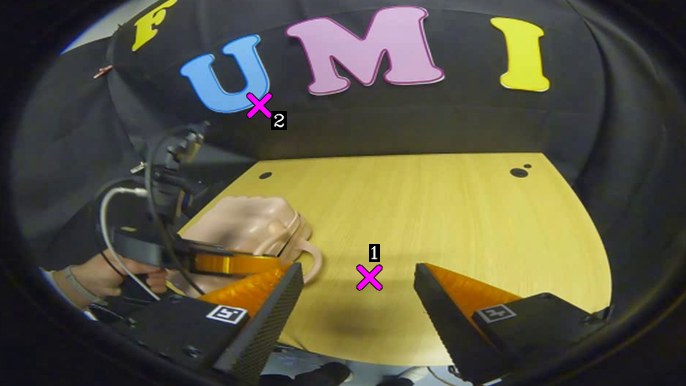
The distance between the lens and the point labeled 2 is 63 centimetres.
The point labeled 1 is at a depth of 38 centimetres.
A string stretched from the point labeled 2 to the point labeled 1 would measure 65 centimetres.
